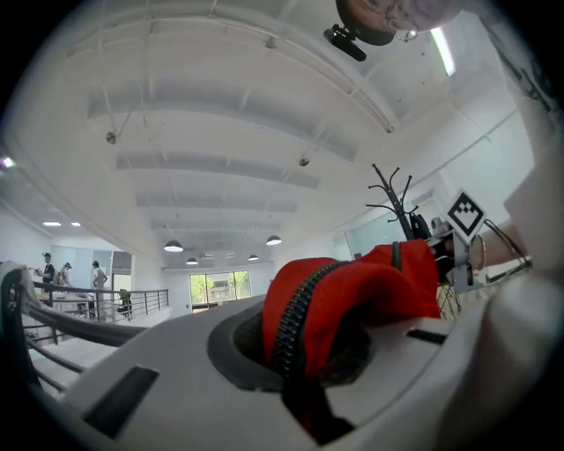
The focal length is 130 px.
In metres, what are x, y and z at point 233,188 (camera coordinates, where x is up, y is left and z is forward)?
(1.122, 1.479, 3.727)

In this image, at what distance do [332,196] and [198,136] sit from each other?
3.862 m

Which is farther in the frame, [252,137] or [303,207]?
[303,207]

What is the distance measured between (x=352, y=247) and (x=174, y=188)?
640.5cm

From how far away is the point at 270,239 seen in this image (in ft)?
14.563

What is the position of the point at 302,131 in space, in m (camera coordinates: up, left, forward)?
(1.943, -0.409, 2.383)

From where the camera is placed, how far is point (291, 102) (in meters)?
1.783

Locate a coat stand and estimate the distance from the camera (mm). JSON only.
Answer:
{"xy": [392, 197], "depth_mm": 746}

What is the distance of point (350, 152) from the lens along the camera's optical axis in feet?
9.957

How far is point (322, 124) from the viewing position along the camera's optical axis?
2.230 meters

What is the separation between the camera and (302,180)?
399.8 centimetres

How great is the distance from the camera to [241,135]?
2299 millimetres

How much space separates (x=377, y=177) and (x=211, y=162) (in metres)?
4.011

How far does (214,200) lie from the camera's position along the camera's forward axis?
13.354ft

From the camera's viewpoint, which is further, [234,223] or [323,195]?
[234,223]

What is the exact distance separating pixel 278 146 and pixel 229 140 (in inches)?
41.75

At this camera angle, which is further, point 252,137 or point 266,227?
point 266,227

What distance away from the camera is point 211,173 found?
298.8cm
